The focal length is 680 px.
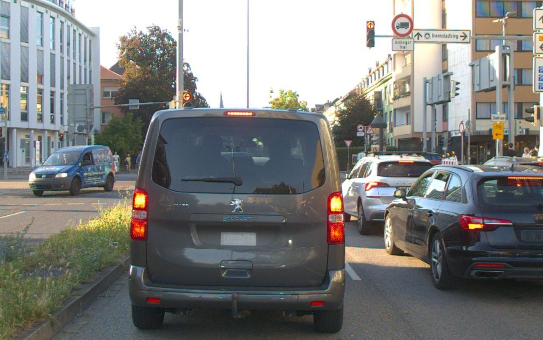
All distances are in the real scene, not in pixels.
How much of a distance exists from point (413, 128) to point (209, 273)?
63.5 meters

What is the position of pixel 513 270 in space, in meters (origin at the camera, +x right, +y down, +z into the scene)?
(2.55, 1.01, 7.27)

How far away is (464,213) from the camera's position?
7591 millimetres

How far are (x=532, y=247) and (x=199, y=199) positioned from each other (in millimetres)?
3871

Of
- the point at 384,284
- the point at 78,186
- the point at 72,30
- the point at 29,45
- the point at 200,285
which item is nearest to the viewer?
the point at 200,285

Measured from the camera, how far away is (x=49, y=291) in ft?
21.6

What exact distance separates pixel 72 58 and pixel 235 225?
244ft

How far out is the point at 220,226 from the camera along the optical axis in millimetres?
5481

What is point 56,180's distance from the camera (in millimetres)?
25316

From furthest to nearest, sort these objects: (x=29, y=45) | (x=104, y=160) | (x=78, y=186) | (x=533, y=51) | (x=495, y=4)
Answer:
(x=29, y=45) > (x=495, y=4) > (x=104, y=160) > (x=78, y=186) > (x=533, y=51)

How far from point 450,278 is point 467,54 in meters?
55.8

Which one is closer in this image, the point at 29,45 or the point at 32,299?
the point at 32,299

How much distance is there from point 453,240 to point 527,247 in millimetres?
775

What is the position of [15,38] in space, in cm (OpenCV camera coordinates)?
(-2398, -1174, 6363)

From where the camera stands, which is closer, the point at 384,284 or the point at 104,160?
the point at 384,284

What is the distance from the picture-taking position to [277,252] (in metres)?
5.50

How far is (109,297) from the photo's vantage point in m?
7.39

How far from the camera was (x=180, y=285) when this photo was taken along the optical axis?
553 cm

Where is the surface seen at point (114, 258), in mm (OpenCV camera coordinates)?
(-2038, 1089, 8879)

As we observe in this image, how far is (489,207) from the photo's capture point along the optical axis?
7.49 m

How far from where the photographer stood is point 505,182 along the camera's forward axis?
7640 millimetres

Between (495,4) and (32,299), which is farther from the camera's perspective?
(495,4)

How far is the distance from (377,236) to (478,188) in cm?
556
